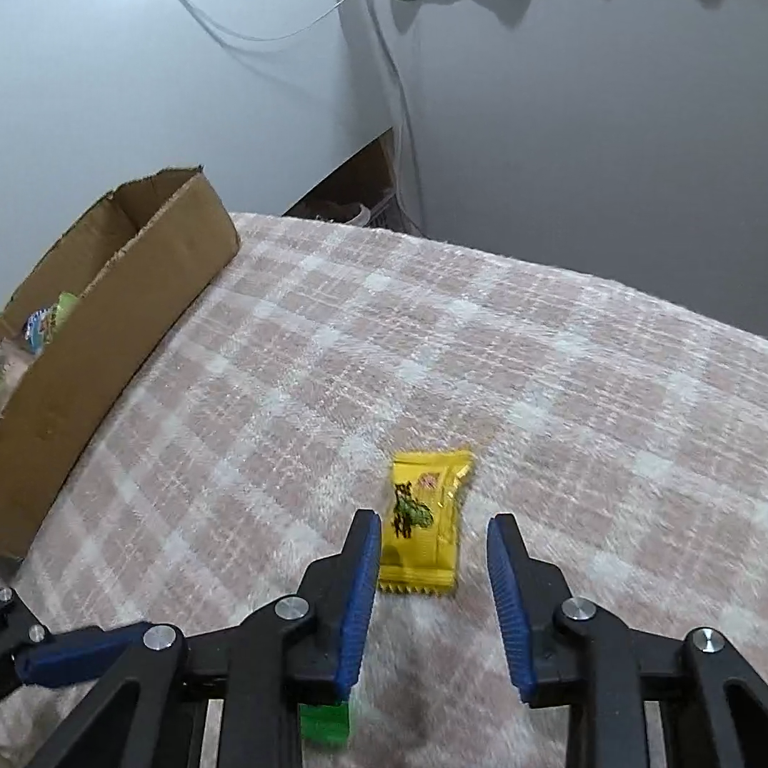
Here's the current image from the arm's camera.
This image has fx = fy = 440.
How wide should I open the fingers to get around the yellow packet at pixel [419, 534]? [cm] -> 2.2 centimetres
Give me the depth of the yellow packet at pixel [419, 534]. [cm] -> 13.1 centimetres
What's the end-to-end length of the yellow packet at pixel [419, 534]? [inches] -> 1.8 inches
